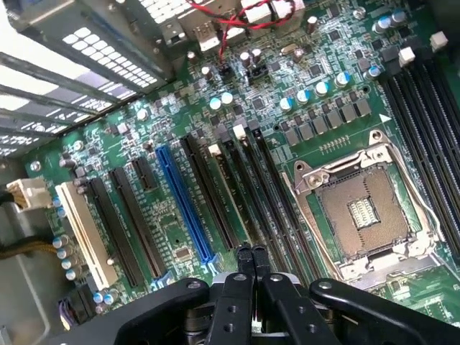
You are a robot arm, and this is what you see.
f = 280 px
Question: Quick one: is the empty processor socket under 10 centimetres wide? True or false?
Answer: true

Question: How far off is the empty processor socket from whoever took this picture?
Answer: approx. 19.9 centimetres

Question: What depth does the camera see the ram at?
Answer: approx. 20.2 centimetres

